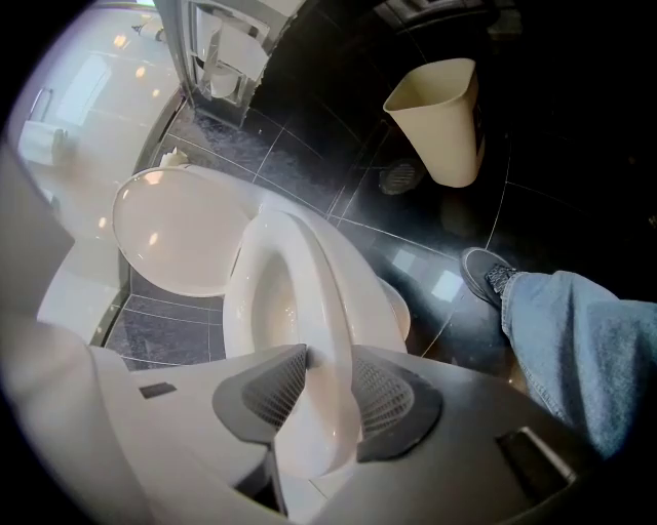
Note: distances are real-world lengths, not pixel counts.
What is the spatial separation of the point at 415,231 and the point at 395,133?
577 millimetres

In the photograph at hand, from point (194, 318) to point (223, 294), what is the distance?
1.232 ft

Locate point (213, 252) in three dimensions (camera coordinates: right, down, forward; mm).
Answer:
(-327, -41, 375)

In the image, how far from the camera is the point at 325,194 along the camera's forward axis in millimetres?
759

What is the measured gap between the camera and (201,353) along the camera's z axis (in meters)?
0.454

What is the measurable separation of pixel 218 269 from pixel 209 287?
6.8 centimetres

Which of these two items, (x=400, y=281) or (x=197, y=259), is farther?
(x=400, y=281)

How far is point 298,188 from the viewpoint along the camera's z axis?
0.669 metres

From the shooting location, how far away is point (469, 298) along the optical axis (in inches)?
12.32

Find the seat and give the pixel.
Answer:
(307, 298)

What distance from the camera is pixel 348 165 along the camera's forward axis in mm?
744

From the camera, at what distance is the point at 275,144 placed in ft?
1.722

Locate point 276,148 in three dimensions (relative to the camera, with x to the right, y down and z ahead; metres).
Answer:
(-0.220, -0.497, 0.535)

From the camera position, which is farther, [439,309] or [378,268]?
[378,268]

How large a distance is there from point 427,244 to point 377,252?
180 mm

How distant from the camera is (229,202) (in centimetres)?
34.4

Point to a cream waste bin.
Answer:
(440,119)

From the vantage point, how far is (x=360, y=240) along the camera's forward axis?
0.626 metres
